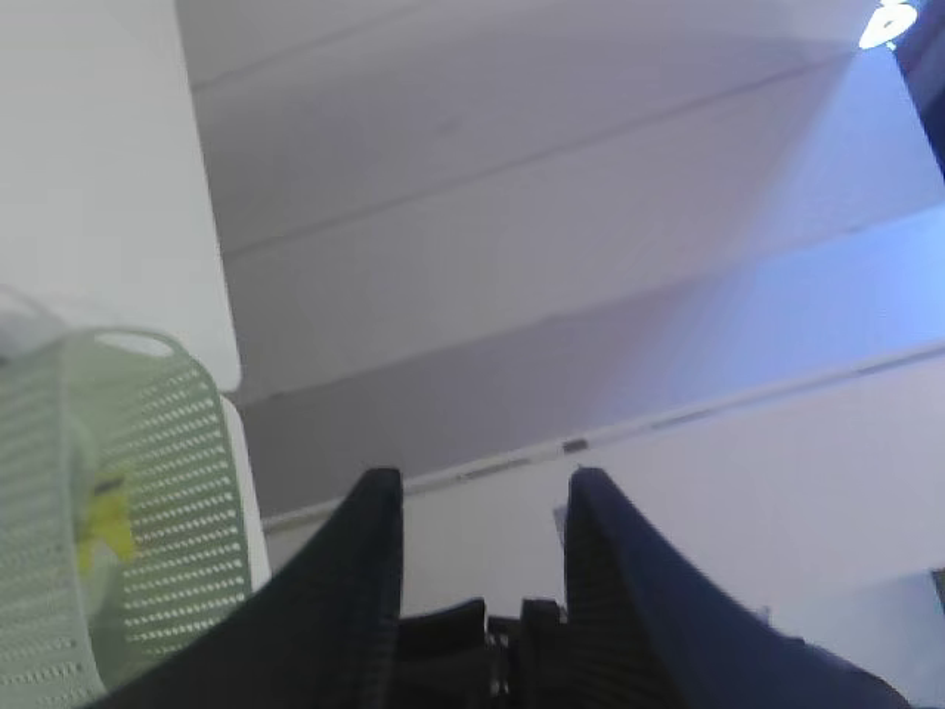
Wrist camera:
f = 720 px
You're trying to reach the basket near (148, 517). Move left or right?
left
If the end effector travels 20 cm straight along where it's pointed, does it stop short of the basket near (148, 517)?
yes
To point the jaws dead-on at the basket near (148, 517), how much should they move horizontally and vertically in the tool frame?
left: 22.6 cm and down: 22.5 cm
